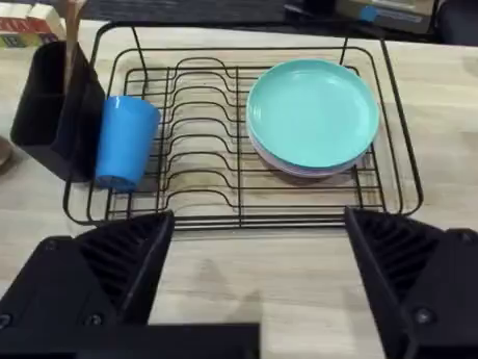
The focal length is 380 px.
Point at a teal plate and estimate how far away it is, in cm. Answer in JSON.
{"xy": [313, 112], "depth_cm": 52.4}
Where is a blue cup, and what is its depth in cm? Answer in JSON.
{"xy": [123, 140], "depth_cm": 46.3}
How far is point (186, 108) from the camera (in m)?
0.584
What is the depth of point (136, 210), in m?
0.510
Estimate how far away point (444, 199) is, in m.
0.523
